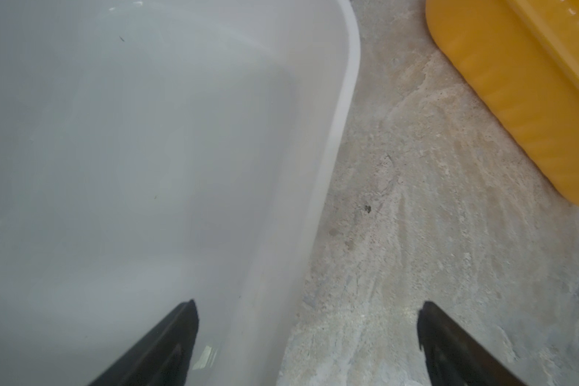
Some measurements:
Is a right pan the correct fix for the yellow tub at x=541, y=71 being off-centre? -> yes
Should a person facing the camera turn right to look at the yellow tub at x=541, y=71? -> no
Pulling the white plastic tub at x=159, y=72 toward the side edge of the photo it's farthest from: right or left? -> right
